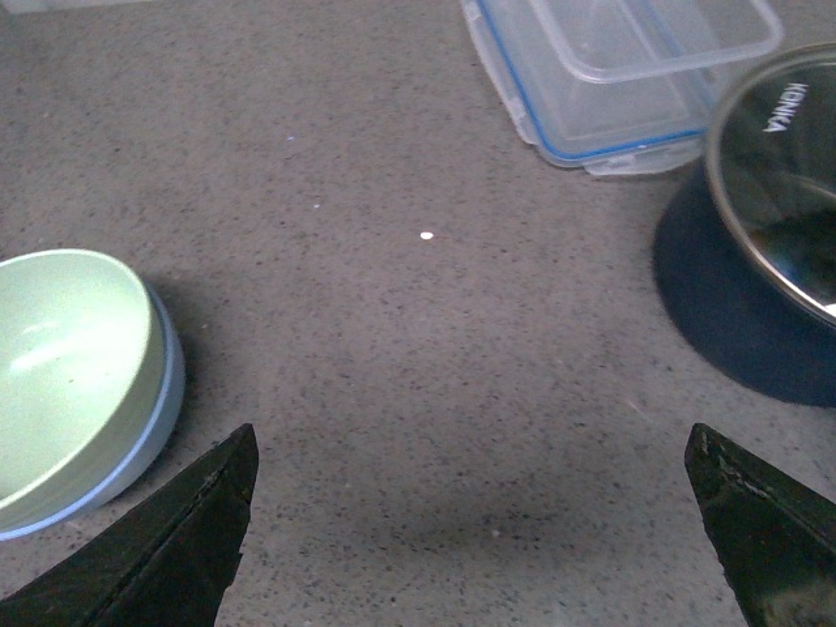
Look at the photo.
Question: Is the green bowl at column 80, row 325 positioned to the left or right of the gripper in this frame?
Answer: Left

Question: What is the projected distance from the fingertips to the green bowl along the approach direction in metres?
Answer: About 0.158 m

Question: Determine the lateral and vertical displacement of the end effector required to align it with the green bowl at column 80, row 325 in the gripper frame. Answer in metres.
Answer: 0.188 m left / 0.070 m down

